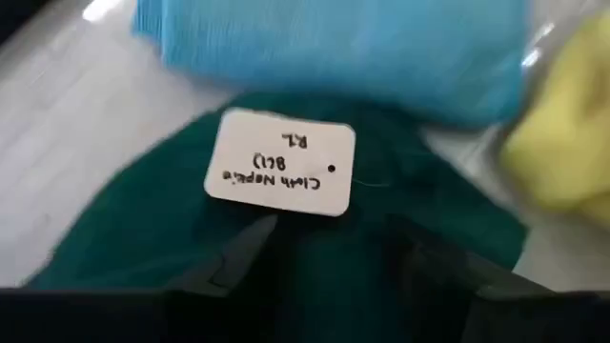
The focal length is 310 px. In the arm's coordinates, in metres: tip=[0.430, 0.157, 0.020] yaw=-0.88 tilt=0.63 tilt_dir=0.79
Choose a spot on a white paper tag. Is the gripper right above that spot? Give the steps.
White paper tag: at (279, 163)
Spot straight below the gripper: (335, 227)
Offset right in the picture ~ -0.018 m
Offset up in the picture ~ 0.019 m
Picture right, in the arm's axes = (cos(yaw), sin(yaw)) = (cos(-0.88), sin(-0.88)) = (0.637, -0.771)
Picture up, in the arm's axes = (-sin(yaw), cos(yaw)) = (0.771, 0.637)
Move = offset right * picture right + offset up * picture up = -0.018 * (0.637, -0.771) + 0.019 * (0.771, 0.637) = (0.003, 0.026) m
Goal = tip + move = (0.430, 0.157) + (0.003, 0.026) = (0.433, 0.183) m
Distance to move = sqrt(0.003**2 + 0.026**2) = 0.026 m
Lined up (within 0.02 m)? 0.026 >= 0.02, so no
